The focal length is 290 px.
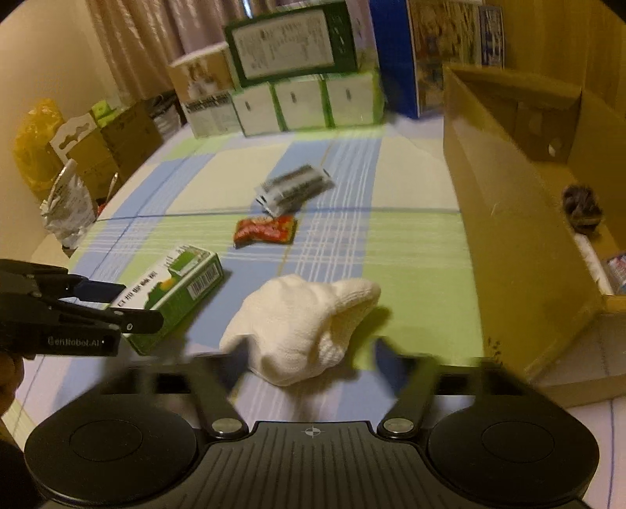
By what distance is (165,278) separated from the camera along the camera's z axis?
0.24m

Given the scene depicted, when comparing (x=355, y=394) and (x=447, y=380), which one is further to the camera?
(x=355, y=394)

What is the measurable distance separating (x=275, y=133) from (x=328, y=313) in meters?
0.43

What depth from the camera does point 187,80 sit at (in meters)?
0.44

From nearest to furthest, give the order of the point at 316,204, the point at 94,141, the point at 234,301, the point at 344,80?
the point at 234,301, the point at 316,204, the point at 344,80, the point at 94,141

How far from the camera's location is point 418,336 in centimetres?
20.2

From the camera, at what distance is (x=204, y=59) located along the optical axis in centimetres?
40.5

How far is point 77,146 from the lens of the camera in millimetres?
863

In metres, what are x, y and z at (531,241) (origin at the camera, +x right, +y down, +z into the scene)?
(0.102, -0.014, 0.107)

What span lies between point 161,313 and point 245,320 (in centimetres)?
10.5

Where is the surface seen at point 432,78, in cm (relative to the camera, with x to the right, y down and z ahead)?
(19.7, -31.7, 37.6)

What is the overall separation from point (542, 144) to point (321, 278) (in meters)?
0.36

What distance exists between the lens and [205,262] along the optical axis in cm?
25.2

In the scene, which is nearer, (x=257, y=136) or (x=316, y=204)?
(x=316, y=204)

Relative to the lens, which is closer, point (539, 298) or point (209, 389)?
point (209, 389)

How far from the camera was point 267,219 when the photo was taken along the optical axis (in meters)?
0.31

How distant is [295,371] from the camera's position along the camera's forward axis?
14.7 centimetres

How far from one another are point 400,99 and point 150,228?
452 millimetres

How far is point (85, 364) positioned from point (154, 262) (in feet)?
0.49

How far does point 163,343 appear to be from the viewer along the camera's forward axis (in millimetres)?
239

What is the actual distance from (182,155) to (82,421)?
0.58 meters

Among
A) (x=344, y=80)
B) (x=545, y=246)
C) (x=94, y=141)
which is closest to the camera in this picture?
(x=545, y=246)

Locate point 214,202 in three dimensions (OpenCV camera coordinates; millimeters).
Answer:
(-132, -93, 375)
